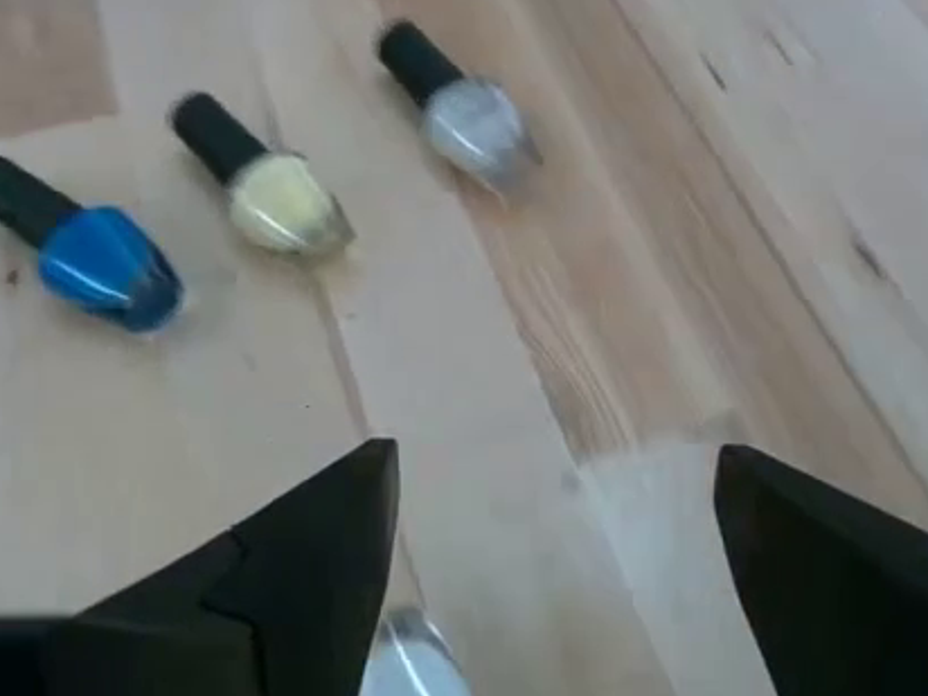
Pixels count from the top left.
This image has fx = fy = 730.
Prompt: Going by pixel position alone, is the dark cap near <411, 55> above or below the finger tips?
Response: above

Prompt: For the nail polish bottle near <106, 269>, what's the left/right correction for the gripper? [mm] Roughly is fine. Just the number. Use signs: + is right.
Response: -106

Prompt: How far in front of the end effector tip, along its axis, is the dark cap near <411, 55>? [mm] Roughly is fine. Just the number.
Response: 143

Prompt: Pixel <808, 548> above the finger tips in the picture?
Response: no

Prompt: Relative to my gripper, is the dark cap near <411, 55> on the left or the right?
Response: left

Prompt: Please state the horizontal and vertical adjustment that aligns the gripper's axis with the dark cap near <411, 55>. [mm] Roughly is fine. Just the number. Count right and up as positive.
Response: [-35, 61]

